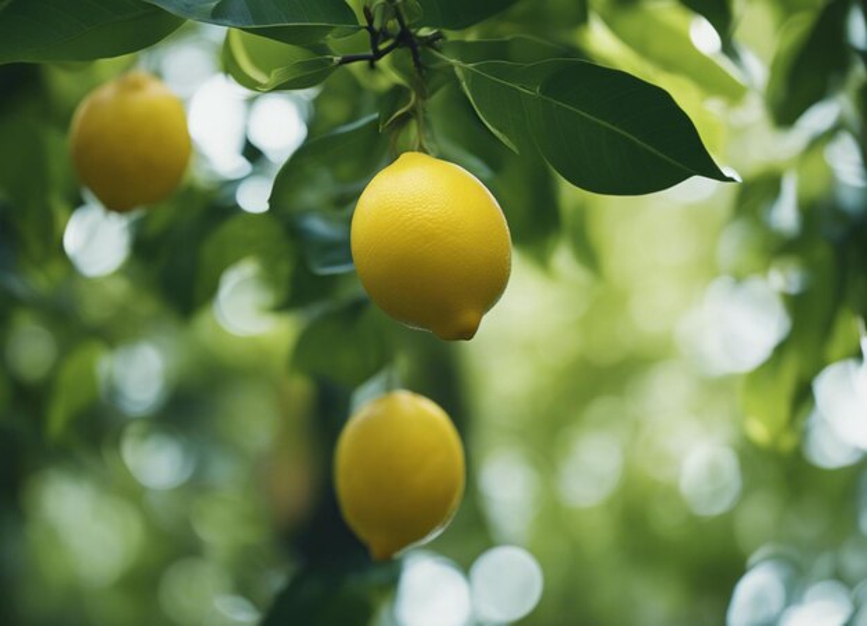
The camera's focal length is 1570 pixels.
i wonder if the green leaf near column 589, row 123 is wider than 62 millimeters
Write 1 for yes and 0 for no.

0

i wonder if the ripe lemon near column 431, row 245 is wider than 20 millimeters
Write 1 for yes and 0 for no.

1

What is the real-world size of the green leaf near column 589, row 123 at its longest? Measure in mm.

approx. 117 millimeters

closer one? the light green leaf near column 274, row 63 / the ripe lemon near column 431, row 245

the ripe lemon

